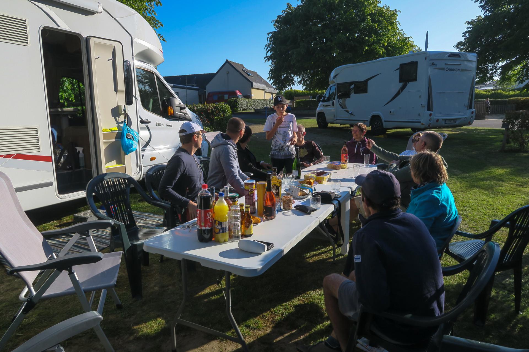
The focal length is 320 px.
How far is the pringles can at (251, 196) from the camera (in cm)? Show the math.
Edge pixels: (249, 179), (251, 214)
True size ≈ 28.1 cm
Size in pixels = √((251 - 249)² + (214 - 179)²) = 35 px
Depth = focal length × true size / size in pixels = 320 × 28.1 / 35 = 256.9 cm
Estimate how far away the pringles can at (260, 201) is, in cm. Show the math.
Edge pixels: (261, 181), (261, 217)
True size ≈ 29.1 cm
Size in pixels = 217 - 181 = 36 px
Depth = focal length × true size / size in pixels = 320 × 29.1 / 36 = 258.7 cm
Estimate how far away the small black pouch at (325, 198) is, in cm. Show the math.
Edge pixels: (312, 196), (334, 196)
True size ≈ 20.8 cm
Size in pixels = 334 - 312 = 22 px
Depth = focal length × true size / size in pixels = 320 × 20.8 / 22 = 302.5 cm
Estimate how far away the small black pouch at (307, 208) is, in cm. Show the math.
Edge pixels: (294, 206), (317, 209)
True size ≈ 19.8 cm
Size in pixels = √((317 - 294)² + (209 - 206)²) = 23 px
Depth = focal length × true size / size in pixels = 320 × 19.8 / 23 = 275.5 cm
